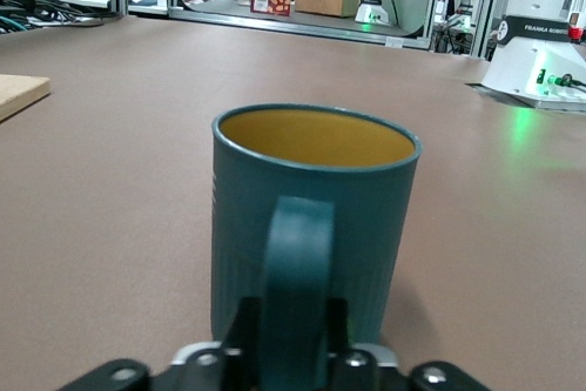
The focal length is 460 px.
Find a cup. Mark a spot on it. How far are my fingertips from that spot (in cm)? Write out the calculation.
Where the fingertips would meet: pixel (293, 322), depth ~ 16.4 cm
Cup: pixel (314, 180), depth ~ 14.3 cm
Forward = object depth - fingertip depth = 14.3 - 16.4 = -2.1 cm
Right of the fingertips ~ 0.8 cm
Down from the fingertips ~ -5.3 cm
Straight-line distance = sqrt(forward**2 + right**2 + down**2) = sqrt((-2.1)**2 + 0.8**2 + (-5.3)**2) = 5.8 cm
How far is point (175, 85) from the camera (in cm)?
64.6
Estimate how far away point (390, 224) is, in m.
0.163
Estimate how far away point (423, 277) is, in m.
0.257
